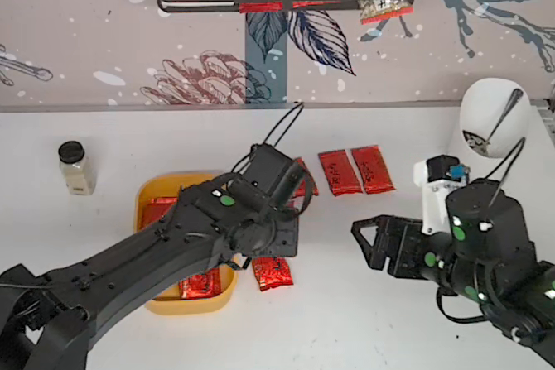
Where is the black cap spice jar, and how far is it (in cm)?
(78, 172), 104.2 cm
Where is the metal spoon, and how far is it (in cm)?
(480, 145), 110.0 cm
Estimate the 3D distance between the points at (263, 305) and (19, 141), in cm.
61.5
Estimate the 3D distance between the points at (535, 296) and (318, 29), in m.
0.731
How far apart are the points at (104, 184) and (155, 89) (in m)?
0.246
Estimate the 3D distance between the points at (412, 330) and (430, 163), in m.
0.336
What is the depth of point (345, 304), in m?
0.932
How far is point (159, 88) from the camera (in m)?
1.244
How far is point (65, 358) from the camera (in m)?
0.448
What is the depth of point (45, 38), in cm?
116.4
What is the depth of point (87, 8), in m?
1.107
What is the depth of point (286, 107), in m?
1.277
